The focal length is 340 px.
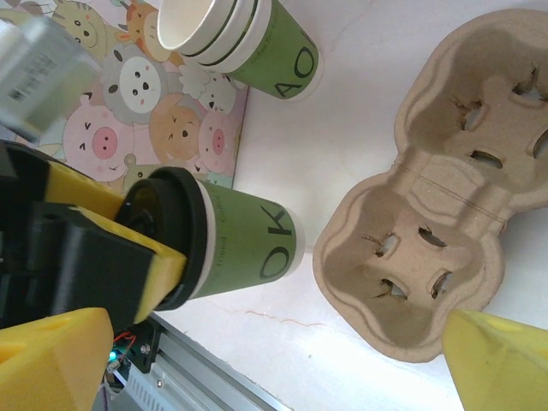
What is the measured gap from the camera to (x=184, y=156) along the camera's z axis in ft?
1.117

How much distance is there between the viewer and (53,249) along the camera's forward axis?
124mm

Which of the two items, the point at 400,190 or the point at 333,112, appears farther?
the point at 333,112

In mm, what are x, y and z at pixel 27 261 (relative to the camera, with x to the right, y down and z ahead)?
(-89, 20, 121)

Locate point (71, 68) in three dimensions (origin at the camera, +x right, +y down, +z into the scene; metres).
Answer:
(-0.080, -0.055, 0.133)

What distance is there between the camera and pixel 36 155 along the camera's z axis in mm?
184

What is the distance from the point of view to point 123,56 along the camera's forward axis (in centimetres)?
28.9

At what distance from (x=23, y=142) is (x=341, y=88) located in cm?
26.7

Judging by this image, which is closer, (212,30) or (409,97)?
(409,97)

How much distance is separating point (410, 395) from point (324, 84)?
0.281 meters

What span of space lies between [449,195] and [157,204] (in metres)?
0.167

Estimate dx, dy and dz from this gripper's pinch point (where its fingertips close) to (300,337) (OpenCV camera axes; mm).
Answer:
(24, 89, 218)

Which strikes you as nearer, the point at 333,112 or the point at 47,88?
the point at 47,88

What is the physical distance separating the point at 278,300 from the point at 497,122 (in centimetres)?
23.6

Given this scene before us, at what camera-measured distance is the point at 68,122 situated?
0.855 ft

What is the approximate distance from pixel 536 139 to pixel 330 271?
15.4 centimetres

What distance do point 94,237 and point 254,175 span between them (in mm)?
265

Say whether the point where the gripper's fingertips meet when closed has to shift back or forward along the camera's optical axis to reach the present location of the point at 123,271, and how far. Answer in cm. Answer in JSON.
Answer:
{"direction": "forward", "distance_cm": 4.3}

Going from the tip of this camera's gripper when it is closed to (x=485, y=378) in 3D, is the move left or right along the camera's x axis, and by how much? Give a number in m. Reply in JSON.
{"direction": "right", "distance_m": 0.048}

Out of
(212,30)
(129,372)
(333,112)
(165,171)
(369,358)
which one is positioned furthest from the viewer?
(129,372)

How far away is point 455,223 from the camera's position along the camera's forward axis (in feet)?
0.636

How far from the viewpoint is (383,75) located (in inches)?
11.63

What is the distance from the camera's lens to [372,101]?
0.982ft

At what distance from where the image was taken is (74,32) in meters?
0.260

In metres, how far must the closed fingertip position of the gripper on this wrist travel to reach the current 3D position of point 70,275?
0.083

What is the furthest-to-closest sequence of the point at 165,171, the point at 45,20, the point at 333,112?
1. the point at 333,112
2. the point at 165,171
3. the point at 45,20

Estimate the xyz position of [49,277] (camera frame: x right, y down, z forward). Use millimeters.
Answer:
(-84, 27, 125)
